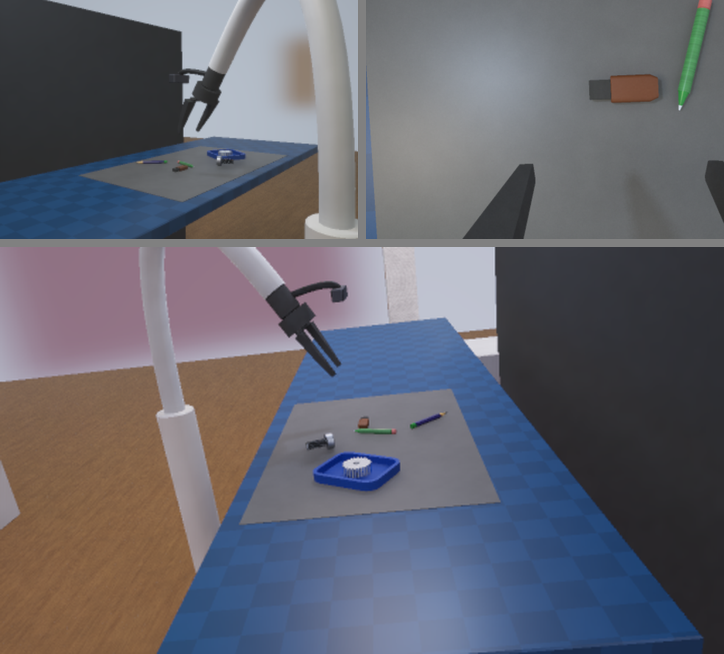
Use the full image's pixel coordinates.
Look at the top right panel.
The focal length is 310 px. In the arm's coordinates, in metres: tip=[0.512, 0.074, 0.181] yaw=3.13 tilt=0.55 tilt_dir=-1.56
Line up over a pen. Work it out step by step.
Pen: pixel (693, 49)
Where the gripper would land: (610, 144)
Error right in the picture ≈ 0.066 m
Error up in the picture ≈ 0.073 m
Picture right, in the arm's axes = (cos(yaw), sin(yaw)) = (cos(3.13), sin(3.13)) = (-1.000, 0.012)
Picture up, in the arm's axes = (-sin(yaw), cos(yaw)) = (-0.012, -1.000)
Move = error right × picture right + error up × picture up = 0.066 × (-1.000, 0.012) + 0.073 × (-0.012, -1.000) = (-0.067, -0.072) m
New position = tip + move = (0.512, 0.074) + (-0.067, -0.072) = (0.445, 0.002) m
Length of the move = √((-0.067)² + (-0.072)²) = 0.098 m
Lined up to begin with (within 0.02 m)? 0.098 ≥ 0.02, so no
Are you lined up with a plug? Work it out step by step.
Plug: pixel (625, 88)
Where the gripper would land: (610, 144)
Error right in the picture ≈ 0.013 m
Error up in the picture ≈ 0.043 m
Picture right, in the arm's axes = (cos(yaw), sin(yaw)) = (cos(3.13), sin(3.13)) = (-1.000, 0.012)
Picture up, in the arm's axes = (-sin(yaw), cos(yaw)) = (-0.012, -1.000)
Move = error right × picture right + error up × picture up = 0.013 × (-1.000, 0.012) + 0.043 × (-0.012, -1.000) = (-0.014, -0.043) m
New position = tip + move = (0.512, 0.074) + (-0.014, -0.043) = (0.498, 0.031) m
Length of the move = √((-0.014)² + (-0.043)²) = 0.045 m
Lined up (within 0.02 m)? 0.045 ≥ 0.02, so no
